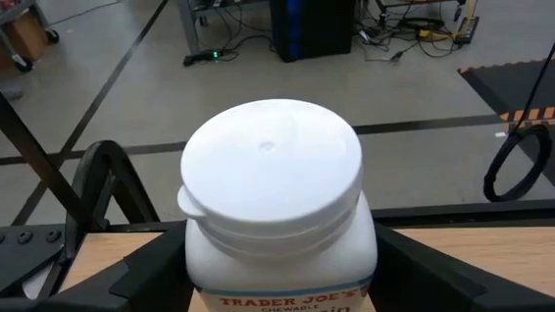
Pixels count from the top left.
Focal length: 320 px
A gripper closing on the white cap needs an opening of about 4 cm.
Measured from the camera, the white bottle is 7 cm away.
The white cap sits 7 cm from the camera.
